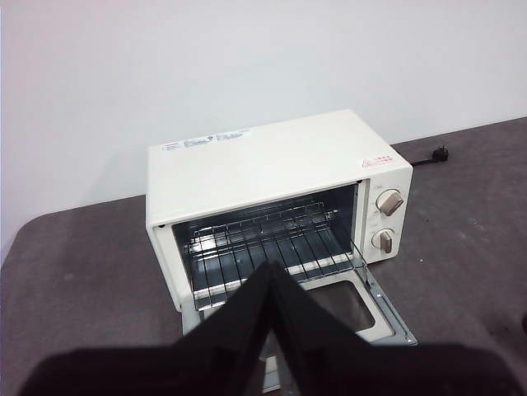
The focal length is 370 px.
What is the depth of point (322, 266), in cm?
59.3
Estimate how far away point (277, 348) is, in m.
0.124
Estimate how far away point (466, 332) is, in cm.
53.0
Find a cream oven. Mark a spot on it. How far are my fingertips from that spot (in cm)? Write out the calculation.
Where the fingertips would meet: pixel (273, 288), depth ≈ 12.3 cm
Cream oven: pixel (211, 224), depth ≈ 68.2 cm
Ahead = object depth - fingertip depth = 68.2 - 12.3 = 55.9 cm
Right of the fingertips ≈ -10.9 cm
Down from the fingertips ≈ 1.8 cm
Straight-line distance = √(ahead² + right² + down²) = √(55.9² + (-10.9)² + 1.8²) = 57.0 cm
